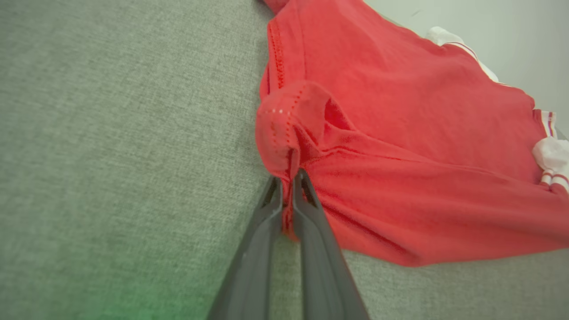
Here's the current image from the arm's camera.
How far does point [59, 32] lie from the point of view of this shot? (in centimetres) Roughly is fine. 9 centimetres
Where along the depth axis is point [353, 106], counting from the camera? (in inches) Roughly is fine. 5 inches
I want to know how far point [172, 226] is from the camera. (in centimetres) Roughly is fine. 8 centimetres
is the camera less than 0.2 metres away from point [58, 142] yes
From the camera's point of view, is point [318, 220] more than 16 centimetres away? no
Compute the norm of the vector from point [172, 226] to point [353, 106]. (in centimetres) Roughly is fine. 12 centimetres
